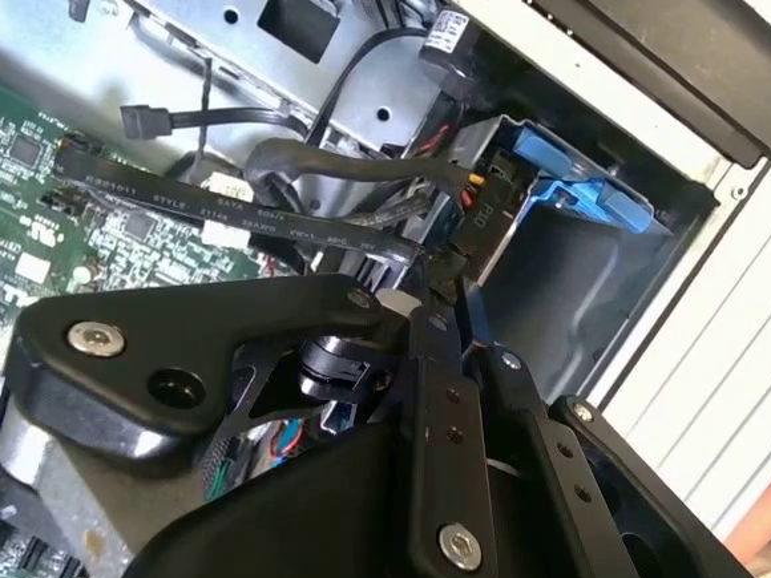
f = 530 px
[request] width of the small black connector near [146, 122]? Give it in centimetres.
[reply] 1.4 centimetres
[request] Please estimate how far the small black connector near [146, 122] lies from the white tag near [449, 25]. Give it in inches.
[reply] 5.8 inches
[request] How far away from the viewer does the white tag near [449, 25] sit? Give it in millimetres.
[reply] 157 millimetres
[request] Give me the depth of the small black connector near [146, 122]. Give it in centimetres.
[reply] 22.9 centimetres
